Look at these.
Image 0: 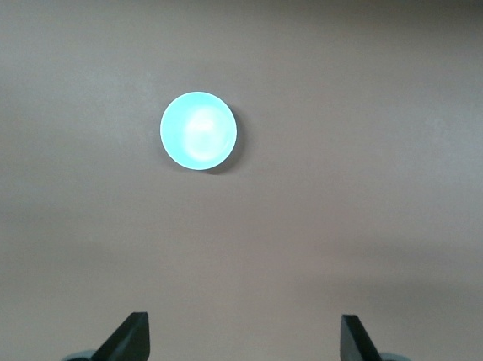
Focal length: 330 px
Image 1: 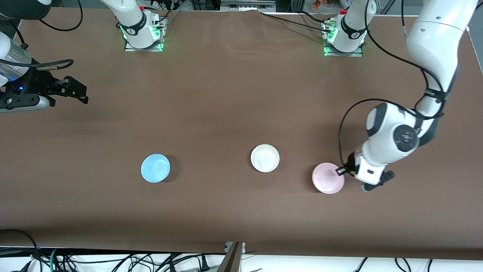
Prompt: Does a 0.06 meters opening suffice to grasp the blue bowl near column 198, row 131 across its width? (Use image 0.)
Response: no

